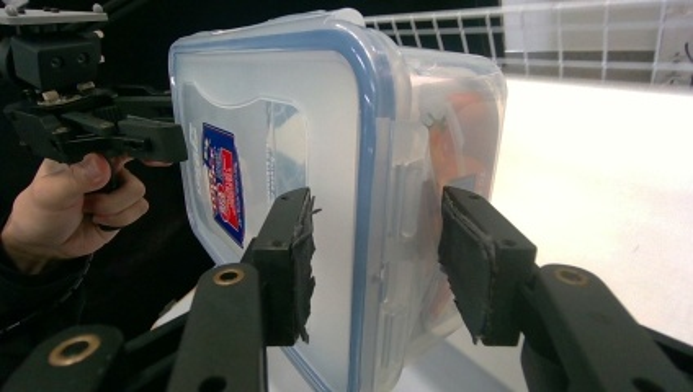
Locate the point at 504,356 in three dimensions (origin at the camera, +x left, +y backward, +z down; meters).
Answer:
(-0.137, -0.307, 0.140)

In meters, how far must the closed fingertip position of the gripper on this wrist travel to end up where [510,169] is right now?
0.418

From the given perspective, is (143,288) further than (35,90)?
Yes

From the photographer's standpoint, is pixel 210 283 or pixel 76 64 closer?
pixel 210 283

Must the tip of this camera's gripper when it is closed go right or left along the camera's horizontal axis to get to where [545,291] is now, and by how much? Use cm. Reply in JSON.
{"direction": "right", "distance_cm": 2.6}

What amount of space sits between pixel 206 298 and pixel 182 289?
4.641ft

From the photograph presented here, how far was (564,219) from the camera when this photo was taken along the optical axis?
389 millimetres

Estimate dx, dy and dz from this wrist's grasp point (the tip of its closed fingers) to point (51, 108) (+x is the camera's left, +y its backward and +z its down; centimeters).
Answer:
(20.6, -12.4, -6.5)

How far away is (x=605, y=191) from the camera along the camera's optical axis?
39.4cm

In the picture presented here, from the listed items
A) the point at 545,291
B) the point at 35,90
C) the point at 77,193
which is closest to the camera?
the point at 545,291

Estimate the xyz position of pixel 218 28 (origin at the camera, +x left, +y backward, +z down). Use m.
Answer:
(0.402, -1.112, -0.526)

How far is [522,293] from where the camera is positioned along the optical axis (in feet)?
0.226

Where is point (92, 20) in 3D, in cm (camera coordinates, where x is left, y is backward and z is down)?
(18.3, -25.4, -12.7)

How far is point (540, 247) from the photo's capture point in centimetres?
37.4

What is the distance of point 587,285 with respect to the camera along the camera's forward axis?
0.063m

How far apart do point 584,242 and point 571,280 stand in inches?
14.12

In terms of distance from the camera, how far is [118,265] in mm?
1142

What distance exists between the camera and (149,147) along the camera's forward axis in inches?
8.78

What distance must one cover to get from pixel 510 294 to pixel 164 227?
1318 mm

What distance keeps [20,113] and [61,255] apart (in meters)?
0.157

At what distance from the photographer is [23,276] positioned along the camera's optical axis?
1.068 feet

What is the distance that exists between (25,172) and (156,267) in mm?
465

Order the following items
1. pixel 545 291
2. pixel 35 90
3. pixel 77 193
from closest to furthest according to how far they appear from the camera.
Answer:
pixel 545 291
pixel 35 90
pixel 77 193

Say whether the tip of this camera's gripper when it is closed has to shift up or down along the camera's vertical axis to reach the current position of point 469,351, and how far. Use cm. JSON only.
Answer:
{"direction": "down", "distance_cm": 13.6}

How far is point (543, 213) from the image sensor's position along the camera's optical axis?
1.327 ft

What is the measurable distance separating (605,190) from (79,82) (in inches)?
20.17
